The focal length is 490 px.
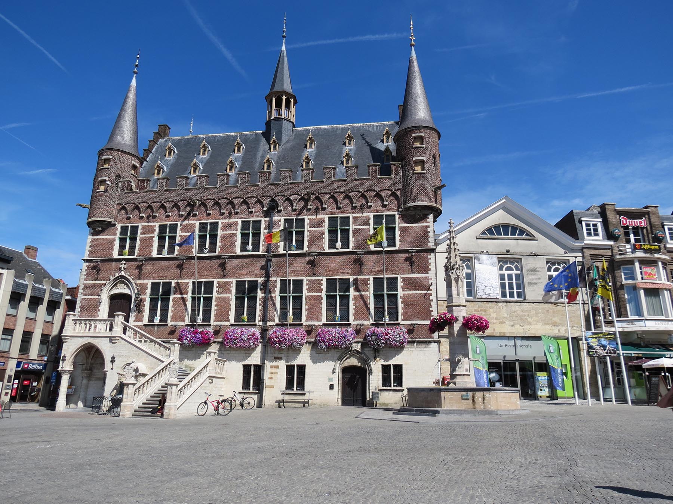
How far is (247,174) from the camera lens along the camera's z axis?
2927cm

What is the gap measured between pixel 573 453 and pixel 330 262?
18395 millimetres

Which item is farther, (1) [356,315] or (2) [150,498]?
(1) [356,315]

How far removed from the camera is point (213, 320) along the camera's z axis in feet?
88.1

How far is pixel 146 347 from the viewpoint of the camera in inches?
976

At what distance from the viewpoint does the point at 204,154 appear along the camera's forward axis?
107 ft

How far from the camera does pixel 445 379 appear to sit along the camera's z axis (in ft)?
71.7

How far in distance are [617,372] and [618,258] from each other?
723 cm

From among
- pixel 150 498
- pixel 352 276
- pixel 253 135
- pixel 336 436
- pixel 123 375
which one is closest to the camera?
pixel 150 498

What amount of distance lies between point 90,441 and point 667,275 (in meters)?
34.1

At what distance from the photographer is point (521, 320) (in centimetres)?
2970

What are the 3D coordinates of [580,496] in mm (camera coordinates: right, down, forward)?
(3196, 3206, 6371)

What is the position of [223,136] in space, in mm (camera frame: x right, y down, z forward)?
(-7822, -7977, 33688)

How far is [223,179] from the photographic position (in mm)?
29484

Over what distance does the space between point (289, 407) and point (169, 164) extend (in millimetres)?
18011

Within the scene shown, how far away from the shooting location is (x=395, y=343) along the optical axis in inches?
955

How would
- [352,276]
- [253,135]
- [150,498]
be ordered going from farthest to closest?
[253,135] → [352,276] → [150,498]

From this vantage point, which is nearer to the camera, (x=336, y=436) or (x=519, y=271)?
(x=336, y=436)

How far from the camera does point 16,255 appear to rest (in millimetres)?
37125

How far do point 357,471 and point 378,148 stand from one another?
80.2ft

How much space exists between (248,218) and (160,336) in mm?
8193

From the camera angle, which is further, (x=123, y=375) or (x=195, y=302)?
(x=195, y=302)

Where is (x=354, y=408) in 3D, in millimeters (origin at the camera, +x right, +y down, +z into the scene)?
(822, 7273, 22531)
